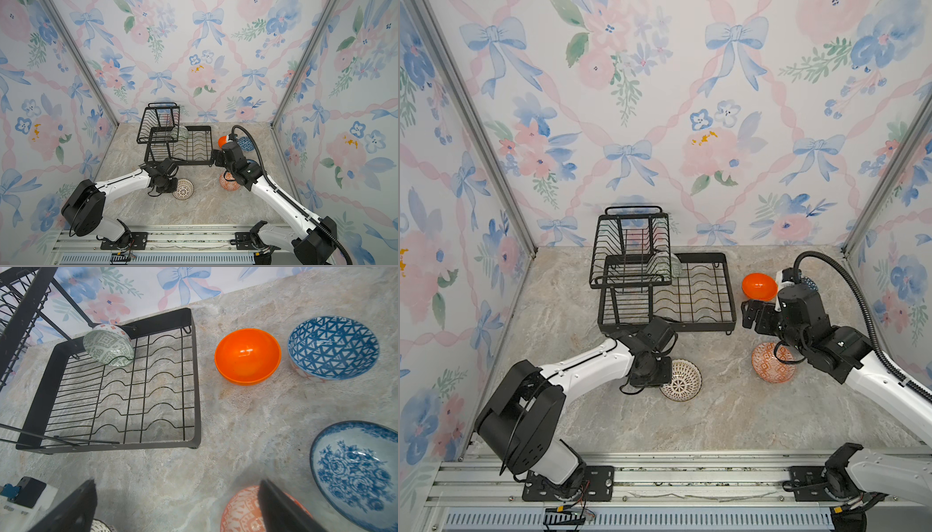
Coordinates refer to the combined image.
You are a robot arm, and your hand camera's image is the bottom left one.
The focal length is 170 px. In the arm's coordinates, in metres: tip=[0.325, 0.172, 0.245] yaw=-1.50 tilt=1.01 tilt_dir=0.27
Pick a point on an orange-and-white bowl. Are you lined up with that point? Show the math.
Orange-and-white bowl: pixel (239, 519)
Going straight down, the gripper lands at: (217, 492)
Error right in the image ≈ 0.030 m
Error up in the image ≈ -0.033 m
Image right, in the arm's axes = (cos(yaw), sin(yaw)) = (cos(-1.50), sin(-1.50)) = (0.071, -0.997)
Image up, in the arm's axes = (-sin(yaw), cos(yaw)) = (0.997, 0.071)
Move = error right · image right + error up · image up = 0.030 · (0.071, -0.997) + (-0.033) · (0.997, 0.071) = (-0.031, -0.032) m
Goal = tip + move = (0.325, 0.172) + (-0.031, -0.032) = (0.294, 0.140) m
Length of the move = √((-0.031)² + (-0.032)²) = 0.045 m
Lined up (within 0.02 m)? 0.045 ≥ 0.02, so no
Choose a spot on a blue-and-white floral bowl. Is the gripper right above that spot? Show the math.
Blue-and-white floral bowl: pixel (369, 477)
Going straight down, the gripper lands at: (217, 492)
Error right in the image ≈ 0.206 m
Error up in the image ≈ 0.014 m
Image right, in the arm's axes = (cos(yaw), sin(yaw)) = (cos(-1.50), sin(-1.50)) = (0.071, -0.997)
Image up, in the arm's axes = (-sin(yaw), cos(yaw)) = (0.997, 0.071)
Move = error right · image right + error up · image up = 0.206 · (0.071, -0.997) + 0.014 · (0.997, 0.071) = (0.029, -0.204) m
Goal = tip + move = (0.325, 0.172) + (0.029, -0.204) = (0.354, -0.032) m
Length of the move = √(0.029² + (-0.204)²) = 0.206 m
Lined up (within 0.02 m)? 0.206 ≥ 0.02, so no
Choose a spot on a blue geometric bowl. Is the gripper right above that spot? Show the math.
Blue geometric bowl: pixel (332, 347)
Going straight down, the gripper lands at: (217, 492)
Error right in the image ≈ 0.234 m
Error up in the image ≈ 0.213 m
Image right, in the arm's axes = (cos(yaw), sin(yaw)) = (cos(-1.50), sin(-1.50)) = (0.071, -0.997)
Image up, in the arm's axes = (-sin(yaw), cos(yaw)) = (0.997, 0.071)
Move = error right · image right + error up · image up = 0.234 · (0.071, -0.997) + 0.213 · (0.997, 0.071) = (0.229, -0.218) m
Goal = tip + move = (0.325, 0.172) + (0.229, -0.218) = (0.554, -0.046) m
Length of the move = √(0.229² + (-0.218)²) = 0.316 m
Lined up (within 0.02 m)? 0.316 ≥ 0.02, so no
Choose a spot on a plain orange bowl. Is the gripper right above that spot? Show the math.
Plain orange bowl: pixel (247, 355)
Going straight down, the gripper lands at: (217, 492)
Error right in the image ≈ 0.089 m
Error up in the image ≈ 0.221 m
Image right, in the arm's axes = (cos(yaw), sin(yaw)) = (cos(-1.50), sin(-1.50)) = (0.071, -0.997)
Image up, in the arm's axes = (-sin(yaw), cos(yaw)) = (0.997, 0.071)
Move = error right · image right + error up · image up = 0.089 · (0.071, -0.997) + 0.221 · (0.997, 0.071) = (0.227, -0.073) m
Goal = tip + move = (0.325, 0.172) + (0.227, -0.073) = (0.552, 0.099) m
Length of the move = √(0.227² + (-0.073)²) = 0.238 m
Lined up (within 0.02 m)? 0.238 ≥ 0.02, so no
